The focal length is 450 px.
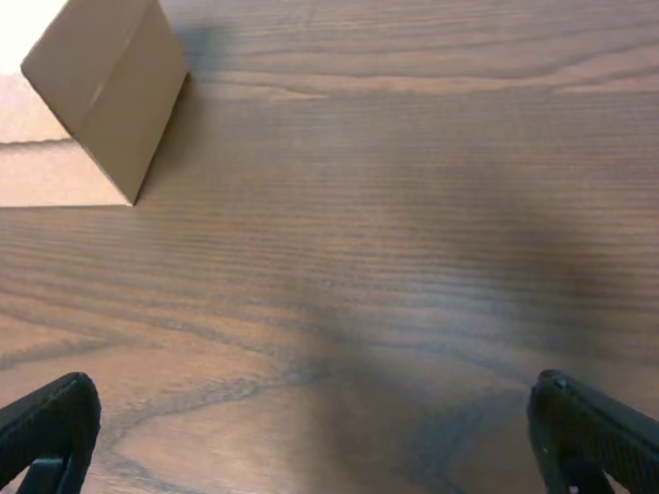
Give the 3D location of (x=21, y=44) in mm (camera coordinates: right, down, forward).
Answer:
(-137, -90, 189)

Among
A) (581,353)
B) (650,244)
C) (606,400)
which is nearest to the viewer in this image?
(606,400)

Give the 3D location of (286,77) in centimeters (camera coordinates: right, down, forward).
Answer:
(-3.1, -12.0, 31.2)

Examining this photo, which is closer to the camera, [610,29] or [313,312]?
[313,312]

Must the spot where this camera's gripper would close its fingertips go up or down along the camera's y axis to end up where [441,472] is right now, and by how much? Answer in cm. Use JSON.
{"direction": "down", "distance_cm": 5.2}

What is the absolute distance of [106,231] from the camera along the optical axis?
25.8cm

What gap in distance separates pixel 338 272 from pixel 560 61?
0.198 metres

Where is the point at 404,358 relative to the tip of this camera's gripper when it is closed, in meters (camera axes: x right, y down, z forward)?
(0.037, 0.014, 0.101)

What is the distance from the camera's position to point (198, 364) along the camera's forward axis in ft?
0.677

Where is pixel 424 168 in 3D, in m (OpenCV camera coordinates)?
(0.053, -0.044, 0.251)

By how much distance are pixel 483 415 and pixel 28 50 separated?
0.806ft

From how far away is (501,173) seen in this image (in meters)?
0.241

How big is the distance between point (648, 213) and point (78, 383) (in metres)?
0.245

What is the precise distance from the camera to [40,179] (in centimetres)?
25.0

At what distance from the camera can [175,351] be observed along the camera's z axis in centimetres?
21.1

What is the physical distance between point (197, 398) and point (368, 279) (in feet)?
0.318

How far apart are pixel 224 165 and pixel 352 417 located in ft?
0.550

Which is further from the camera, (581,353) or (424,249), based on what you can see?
(424,249)

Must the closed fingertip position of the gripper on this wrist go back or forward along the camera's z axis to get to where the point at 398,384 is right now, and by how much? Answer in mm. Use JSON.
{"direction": "forward", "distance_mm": 96}

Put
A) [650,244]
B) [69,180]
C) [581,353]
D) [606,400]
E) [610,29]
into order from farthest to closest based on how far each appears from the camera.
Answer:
[610,29] → [69,180] → [650,244] → [581,353] → [606,400]

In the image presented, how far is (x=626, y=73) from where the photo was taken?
0.878ft

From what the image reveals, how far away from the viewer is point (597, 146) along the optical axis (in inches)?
9.55

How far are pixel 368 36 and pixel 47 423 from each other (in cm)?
31.8

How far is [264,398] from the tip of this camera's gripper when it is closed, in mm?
107

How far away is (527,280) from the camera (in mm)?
208

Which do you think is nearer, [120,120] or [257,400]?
[257,400]

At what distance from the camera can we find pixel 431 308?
207 mm
